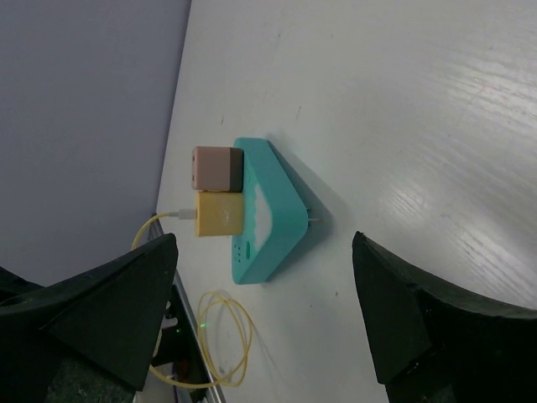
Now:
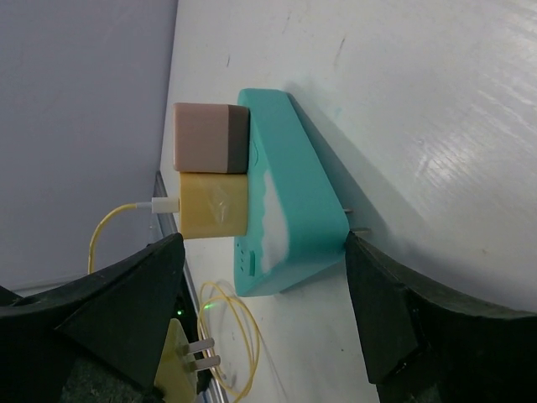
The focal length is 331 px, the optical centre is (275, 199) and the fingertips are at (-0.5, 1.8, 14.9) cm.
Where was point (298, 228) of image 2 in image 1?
[278, 214]
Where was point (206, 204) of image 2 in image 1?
[216, 211]
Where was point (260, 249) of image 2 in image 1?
[253, 236]
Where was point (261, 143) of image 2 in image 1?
[252, 169]
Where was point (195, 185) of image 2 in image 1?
[208, 199]
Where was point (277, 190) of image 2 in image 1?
[264, 194]
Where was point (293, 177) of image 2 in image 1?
[273, 186]
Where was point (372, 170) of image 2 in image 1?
[321, 182]
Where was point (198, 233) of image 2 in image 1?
[210, 232]
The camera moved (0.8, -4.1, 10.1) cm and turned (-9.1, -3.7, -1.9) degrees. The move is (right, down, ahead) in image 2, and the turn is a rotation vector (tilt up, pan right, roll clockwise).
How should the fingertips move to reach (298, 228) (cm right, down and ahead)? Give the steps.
Same point in image 1: (278, 214)
Lens distortion: small
Corrected for the turn = (278, 214) rotated by (9.1, 3.7, 1.9) degrees = (300, 162)
Shift in y = 162 - 228 = -66 px
Pixels from centre = 162 - 199 = -37 px
Depth = (focal length * move down - pixels from centre * move ahead) / shift = (331 * (-4.1) - (-37) * 10.1) / (-66) = (-1357.1 - (-373.7)) / (-66) = -983.4 / (-66) = 14.9 cm
Right of the camera = (x - centre x) * depth / focal length = (298 - 275) * 14.9 / 331 = 1.0 cm
Down from the camera = (y - centre y) * depth / focal length = (228 - 199) * 14.9 / 331 = 1.3 cm
From the fingertips = (right, down, depth) - fingertips = (1.0, 1.3, 14.9) - (-0.5, 1.8, 14.9) = (1.5, -0.5, 0.0) cm
Is that point where the fingertips would close? yes
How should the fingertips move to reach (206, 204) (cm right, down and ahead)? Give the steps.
Same point in image 1: (216, 211)
Lens distortion: small
Corrected for the turn = (216, 211) rotated by (9.1, 3.7, 1.9) degrees = (238, 157)
Shift in y = 157 - 204 = -47 px
Pixels from centre = 157 - 199 = -42 px
Depth = (focal length * move down - pixels from centre * move ahead) / shift = (331 * (-4.1) - (-42) * 10.1) / (-47) = (-1357.1 - (-424.2)) / (-47) = -932.9 / (-47) = 19.8 cm
Right of the camera = (x - centre x) * depth / focal length = (206 - 275) * 19.8 / 331 = -4.1 cm
Down from the camera = (y - centre y) * depth / focal length = (204 - 199) * 19.8 / 331 = 0.3 cm
From the fingertips = (right, down, depth) - fingertips = (-4.1, 0.3, 19.8) - (-0.5, 1.8, 14.9) = (-3.6, -1.5, 4.9) cm
Is that point where the fingertips would close? no
